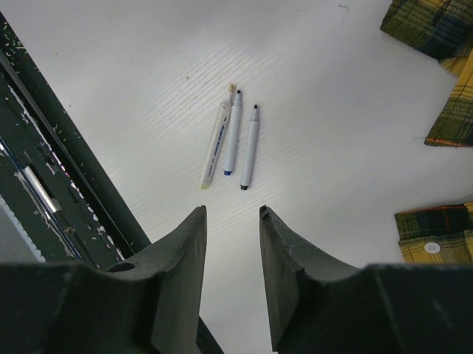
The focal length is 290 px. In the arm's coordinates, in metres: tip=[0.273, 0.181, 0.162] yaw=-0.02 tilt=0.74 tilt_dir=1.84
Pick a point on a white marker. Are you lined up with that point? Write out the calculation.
White marker: at (219, 130)
Where the gripper would land if it went straight down: (270, 167)
Error right in the image ≈ -0.052 m
Error up in the image ≈ 0.037 m
Image right, in the arm's axes = (cos(yaw), sin(yaw)) = (cos(-0.02), sin(-0.02)) = (1.000, -0.020)
Image up, in the arm's axes = (-sin(yaw), cos(yaw)) = (0.020, 1.000)
Move = error right · image right + error up · image up = -0.052 · (1.000, -0.020) + 0.037 · (0.020, 1.000) = (-0.051, 0.038) m
Goal = tip + move = (0.273, 0.181) + (-0.051, 0.038) = (0.222, 0.219) m
Distance to move = √((-0.051)² + 0.038²) = 0.064 m
Lined up (within 0.02 m)? 0.064 ≥ 0.02, so no
